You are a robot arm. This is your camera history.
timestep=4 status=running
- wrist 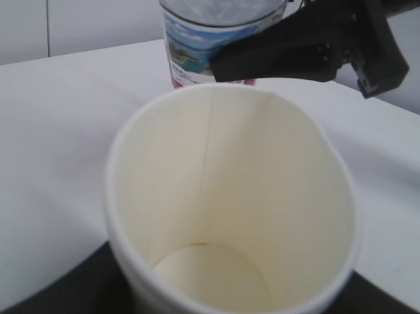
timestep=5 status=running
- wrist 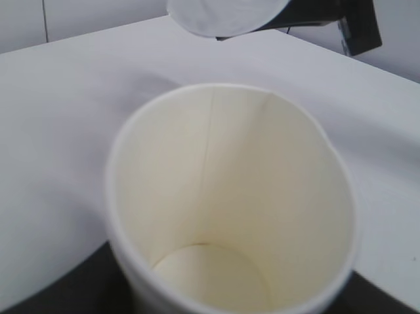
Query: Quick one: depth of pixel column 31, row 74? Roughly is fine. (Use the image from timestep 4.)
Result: 14 inches.
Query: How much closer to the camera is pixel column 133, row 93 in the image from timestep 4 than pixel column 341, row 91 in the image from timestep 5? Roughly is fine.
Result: 3 inches.
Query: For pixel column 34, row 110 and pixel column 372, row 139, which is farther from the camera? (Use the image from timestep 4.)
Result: Pixel column 372, row 139.
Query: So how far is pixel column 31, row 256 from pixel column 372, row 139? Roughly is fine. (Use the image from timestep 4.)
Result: 16 inches.
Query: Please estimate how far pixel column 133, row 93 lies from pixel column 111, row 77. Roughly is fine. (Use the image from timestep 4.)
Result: 2 inches.
